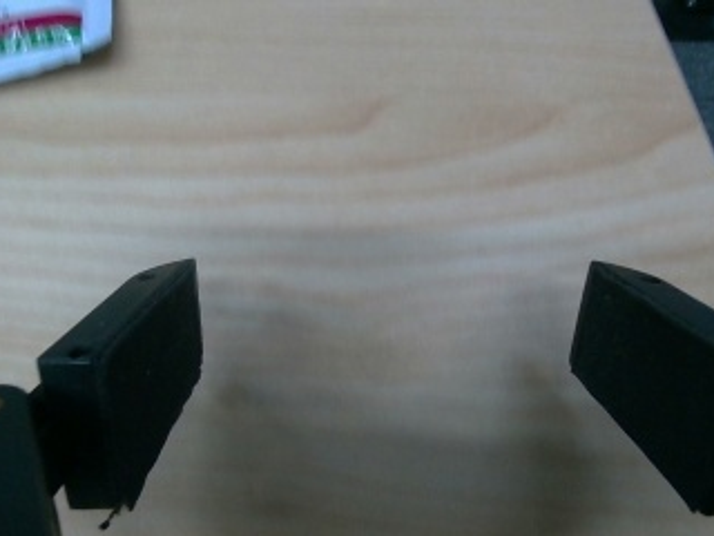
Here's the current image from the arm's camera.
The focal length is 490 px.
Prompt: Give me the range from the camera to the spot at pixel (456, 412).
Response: Depth: 10.7cm.

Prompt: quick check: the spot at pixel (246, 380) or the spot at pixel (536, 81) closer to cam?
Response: The spot at pixel (246, 380) is closer.

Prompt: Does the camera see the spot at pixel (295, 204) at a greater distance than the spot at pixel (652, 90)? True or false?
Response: False

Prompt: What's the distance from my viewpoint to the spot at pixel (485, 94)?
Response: I'd say 14.9cm.

